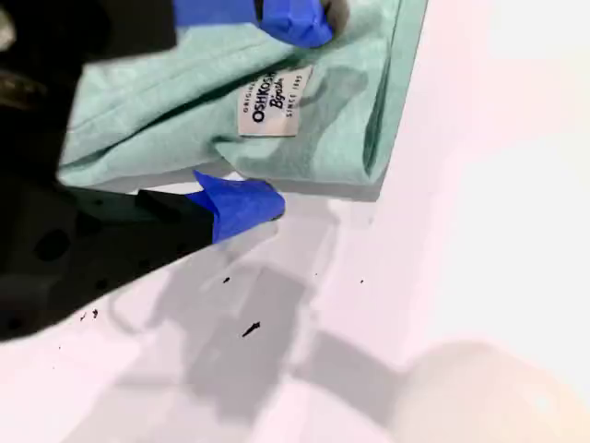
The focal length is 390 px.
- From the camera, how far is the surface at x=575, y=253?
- Approximately 93 millimetres.
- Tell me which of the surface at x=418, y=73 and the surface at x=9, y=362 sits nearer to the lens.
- That would be the surface at x=418, y=73.
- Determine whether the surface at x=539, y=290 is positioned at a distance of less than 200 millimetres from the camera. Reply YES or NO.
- YES.
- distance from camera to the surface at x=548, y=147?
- Approximately 98 millimetres.
